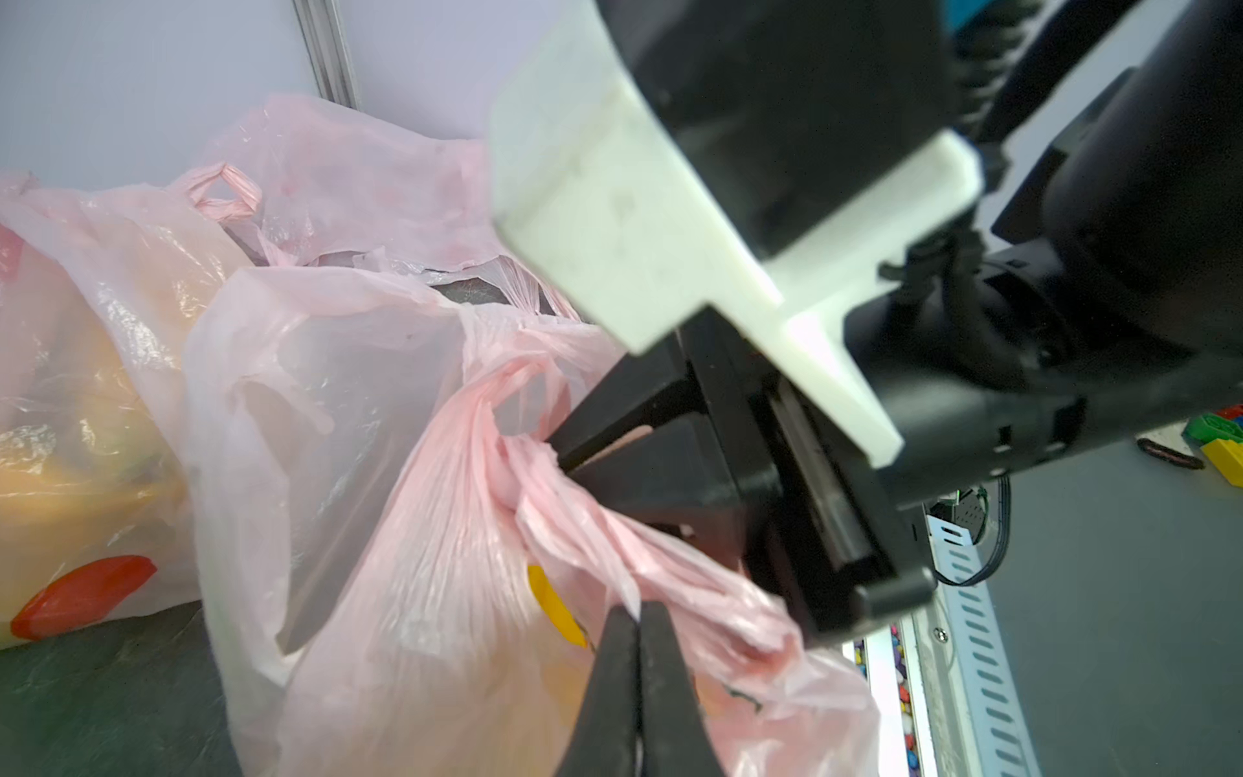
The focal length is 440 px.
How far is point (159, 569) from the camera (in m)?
0.226
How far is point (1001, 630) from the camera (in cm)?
33.8
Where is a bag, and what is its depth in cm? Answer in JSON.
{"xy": [118, 263], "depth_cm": 21.0}
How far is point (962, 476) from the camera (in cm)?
10.2
